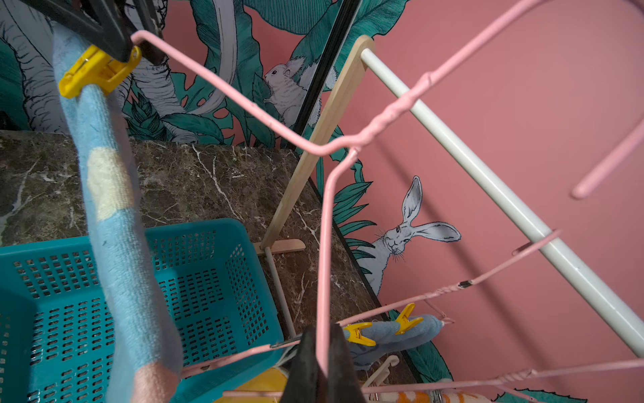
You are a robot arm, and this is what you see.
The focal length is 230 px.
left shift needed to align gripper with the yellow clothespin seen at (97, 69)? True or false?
True
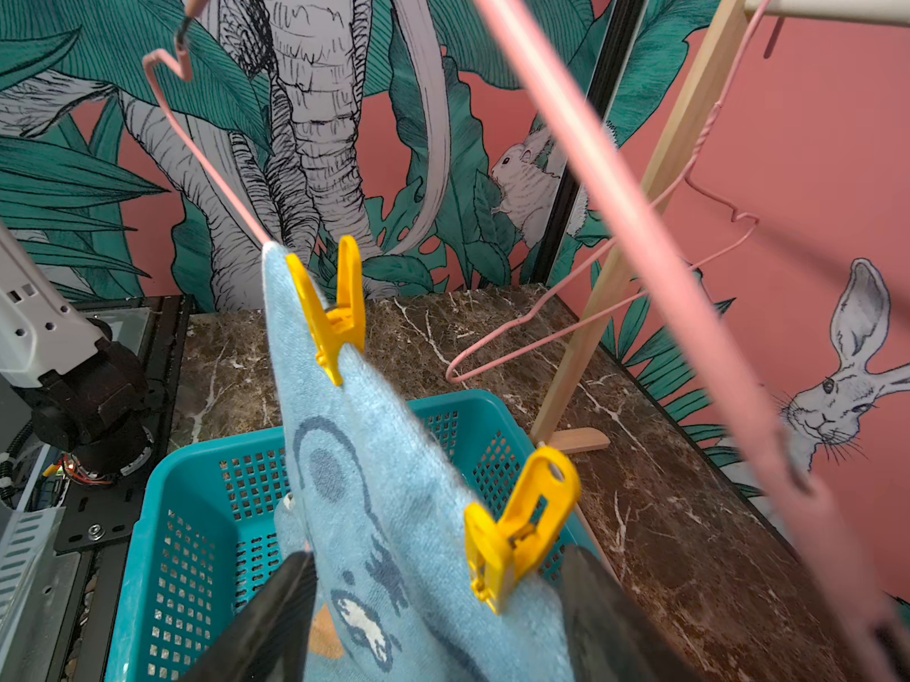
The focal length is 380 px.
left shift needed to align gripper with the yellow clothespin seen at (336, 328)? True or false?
True
